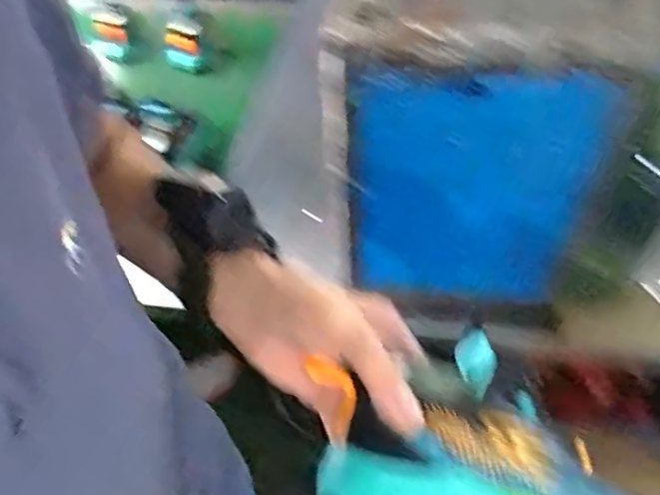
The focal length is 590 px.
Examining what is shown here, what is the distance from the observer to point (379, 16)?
608 millimetres

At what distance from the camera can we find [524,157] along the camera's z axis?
63.8cm

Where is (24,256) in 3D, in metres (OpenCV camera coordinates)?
(-0.120, 0.004, 0.230)

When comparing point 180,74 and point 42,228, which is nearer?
point 42,228

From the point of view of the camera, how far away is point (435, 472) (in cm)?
31.5

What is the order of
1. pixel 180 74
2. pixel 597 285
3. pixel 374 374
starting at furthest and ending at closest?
pixel 180 74, pixel 597 285, pixel 374 374

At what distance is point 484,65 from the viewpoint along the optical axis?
57.9 cm

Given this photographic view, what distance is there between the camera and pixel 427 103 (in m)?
0.620

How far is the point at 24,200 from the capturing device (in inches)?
8.99

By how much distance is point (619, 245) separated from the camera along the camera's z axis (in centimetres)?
72.3

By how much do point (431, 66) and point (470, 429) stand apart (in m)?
0.389

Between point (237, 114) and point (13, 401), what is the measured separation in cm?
119.9

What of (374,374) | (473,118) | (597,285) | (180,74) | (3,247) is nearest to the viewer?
(3,247)

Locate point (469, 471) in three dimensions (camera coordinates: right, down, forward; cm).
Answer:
(7.6, 12.1, 31.9)

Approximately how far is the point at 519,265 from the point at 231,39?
95.6 centimetres

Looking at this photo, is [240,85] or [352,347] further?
[240,85]

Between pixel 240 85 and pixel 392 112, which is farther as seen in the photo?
pixel 240 85

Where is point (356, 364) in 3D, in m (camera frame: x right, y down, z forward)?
(0.015, 0.067, 0.337)

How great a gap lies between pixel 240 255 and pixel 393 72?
317mm

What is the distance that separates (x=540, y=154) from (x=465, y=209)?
120mm

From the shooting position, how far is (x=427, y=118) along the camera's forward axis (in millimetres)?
636

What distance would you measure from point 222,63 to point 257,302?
45.70 inches

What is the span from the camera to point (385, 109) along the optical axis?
64.9 cm
